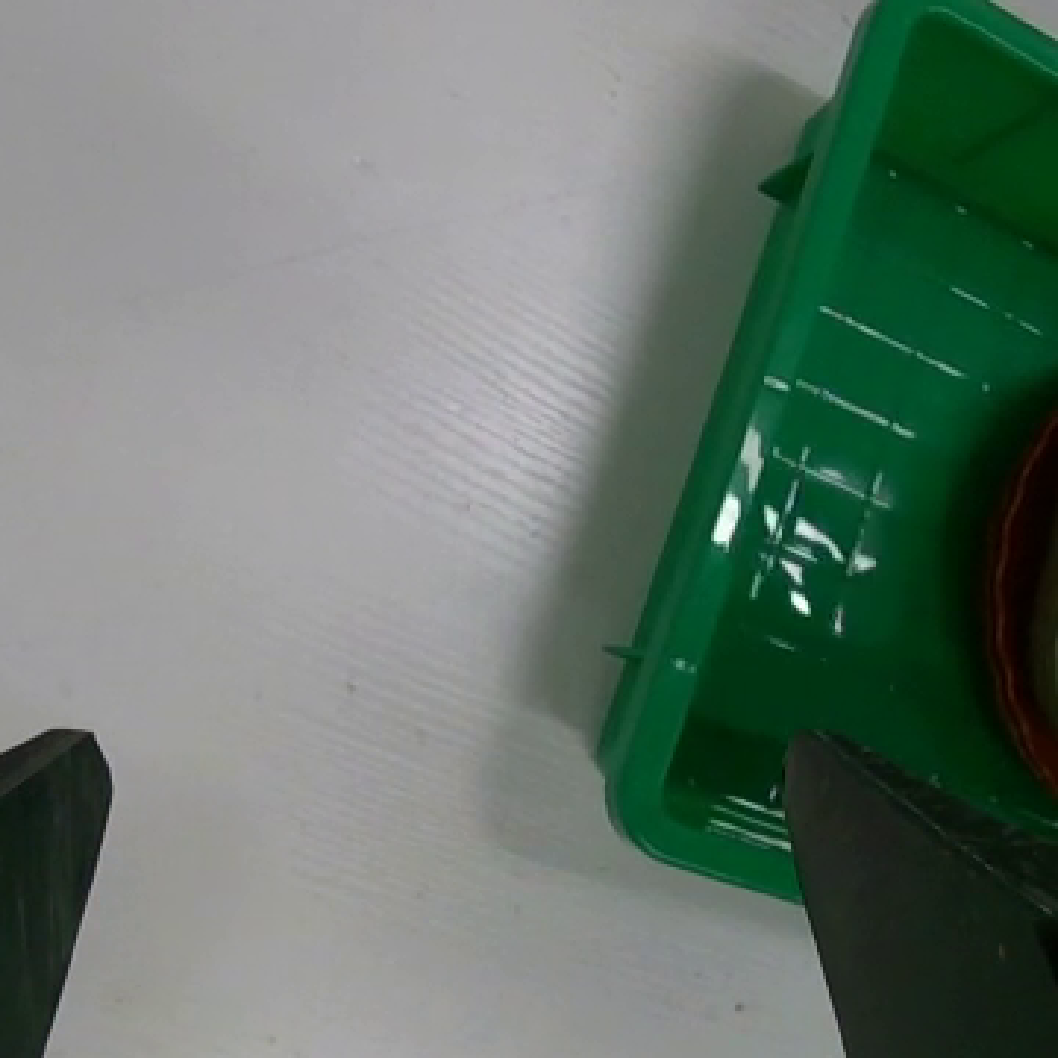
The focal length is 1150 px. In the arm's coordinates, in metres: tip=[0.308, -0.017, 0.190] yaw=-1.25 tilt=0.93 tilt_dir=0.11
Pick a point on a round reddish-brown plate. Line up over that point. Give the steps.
Round reddish-brown plate: at (1021, 545)
Where the gripper would land: (296, 697)
Gap right in the picture ≈ 0.218 m
Gap up in the picture ≈ 0.044 m
Picture right, in the arm's axes = (cos(yaw), sin(yaw)) = (cos(-1.25), sin(-1.25)) = (0.315, -0.949)
Picture up, in the arm's axes = (-sin(yaw), cos(yaw)) = (0.949, 0.315)
Move = gap right × picture right + gap up × picture up = 0.218 × (0.315, -0.949) + 0.044 × (0.949, 0.315) = (0.110, -0.193) m
New position = tip + move = (0.308, -0.017) + (0.110, -0.193) = (0.418, -0.210) m
Length of the move = √(0.110² + (-0.193)²) = 0.222 m
Lined up to begin with (within 0.02 m)? 0.222 ≥ 0.02, so no
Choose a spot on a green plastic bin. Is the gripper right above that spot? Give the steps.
Green plastic bin: at (1000, 221)
Where the gripper would land: (296, 697)
Gap right in the picture ≈ 0.228 m
Gap up in the picture ≈ 0.151 m
Picture right, in the arm's axes = (cos(yaw), sin(yaw)) = (cos(-1.25), sin(-1.25)) = (0.315, -0.949)
Picture up, in the arm's axes = (-sin(yaw), cos(yaw)) = (0.949, 0.315)
Move = gap right × picture right + gap up × picture up = 0.228 × (0.315, -0.949) + 0.151 × (0.949, 0.315) = (0.215, -0.169) m
New position = tip + move = (0.308, -0.017) + (0.215, -0.169) = (0.523, -0.186) m
Length of the move = √(0.215² + (-0.169)²) = 0.273 m
Lined up (within 0.02 m)? 0.273 ≥ 0.02, so no
